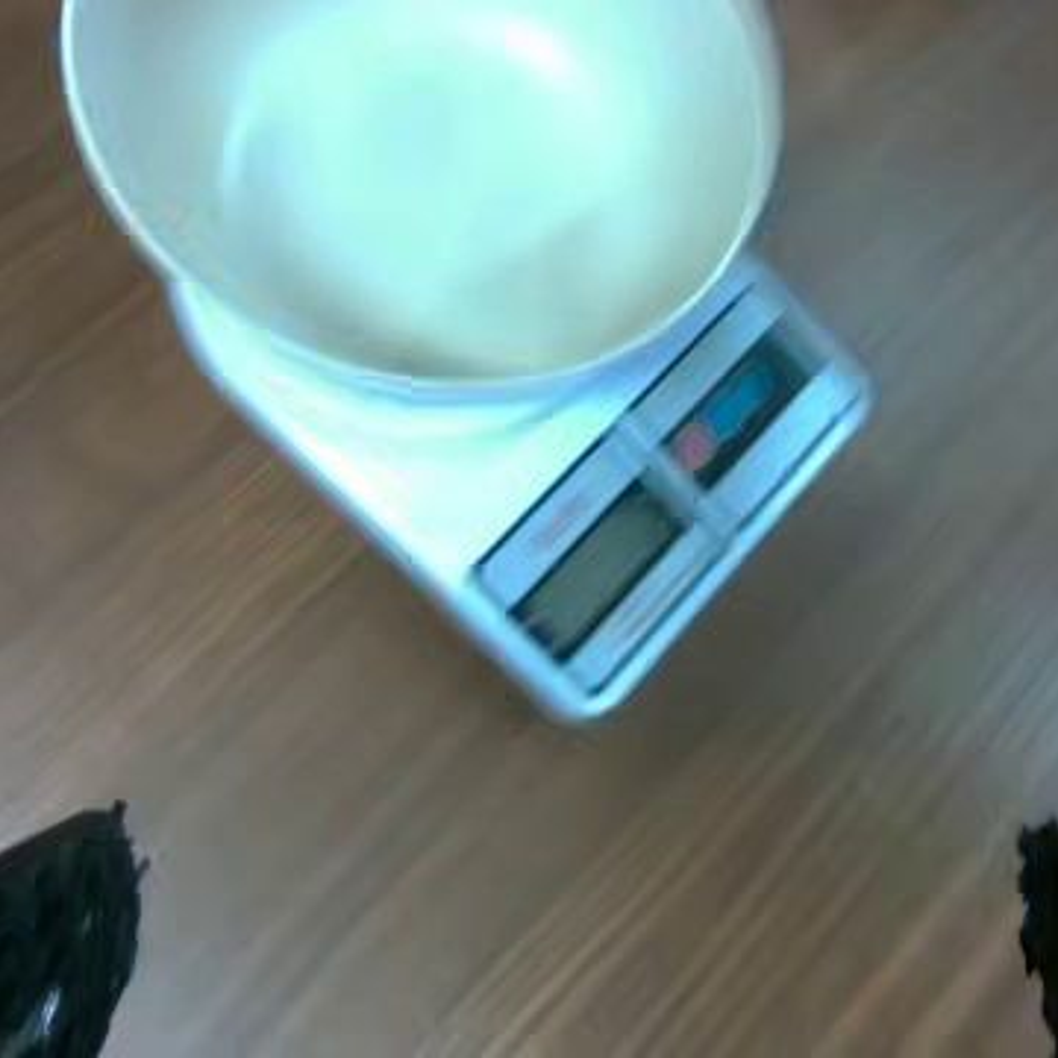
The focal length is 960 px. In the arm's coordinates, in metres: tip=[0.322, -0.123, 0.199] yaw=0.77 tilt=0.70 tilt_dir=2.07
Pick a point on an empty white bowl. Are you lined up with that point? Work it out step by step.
Empty white bowl: at (424, 177)
Spot straight below the gripper: (447, 782)
Error right in the image ≈ -0.018 m
Error up in the image ≈ 0.177 m
Image right, in the arm's axes = (cos(yaw), sin(yaw)) = (cos(0.77), sin(0.77)) = (0.718, 0.696)
Image up, in the arm's axes = (-sin(yaw), cos(yaw)) = (-0.696, 0.718)
Move = error right × image right + error up × image up = -0.018 × (0.718, 0.696) + 0.177 × (-0.696, 0.718) = (-0.136, 0.115) m
New position = tip + move = (0.322, -0.123) + (-0.136, 0.115) = (0.186, -0.008) m
Length of the move = √((-0.136)² + 0.115²) = 0.178 m
Lined up (within 0.02 m)? 0.178 ≥ 0.02, so no
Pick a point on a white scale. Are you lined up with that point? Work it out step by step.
White scale: at (659, 515)
Spot straight below the gripper: (447, 782)
Error right in the image ≈ 0.062 m
Error up in the image ≈ 0.084 m
Image right, in the arm's axes = (cos(yaw), sin(yaw)) = (cos(0.77), sin(0.77)) = (0.718, 0.696)
Image up, in the arm's axes = (-sin(yaw), cos(yaw)) = (-0.696, 0.718)
Move = error right × image right + error up × image up = 0.062 × (0.718, 0.696) + 0.084 × (-0.696, 0.718) = (-0.014, 0.103) m
New position = tip + move = (0.322, -0.123) + (-0.014, 0.103) = (0.308, -0.020) m
Length of the move = √((-0.014)² + 0.103²) = 0.104 m
Lined up (within 0.02 m)? 0.104 ≥ 0.02, so no
